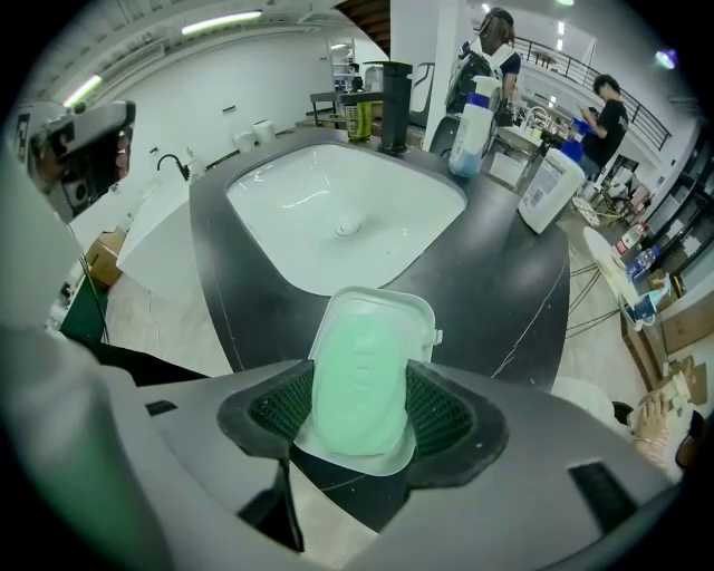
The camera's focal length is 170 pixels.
What's the 3D distance the point at (395,178) to the point at (204,276)? Tell me briefly. Approximately 0.311 m.
What's the camera depth reading for the point at (204,276)? Tell me briefly. About 0.159 m from the camera.
What's the depth of the point at (395,178) in this frame? Tell me briefly. Close to 0.257 m.
What's the depth to the point at (447,213)? Answer in a sentence. It's roughly 0.206 m from the lens.
Is the distance from the camera to the point at (291,297) greater than the distance to the point at (298,141)? True or false? false
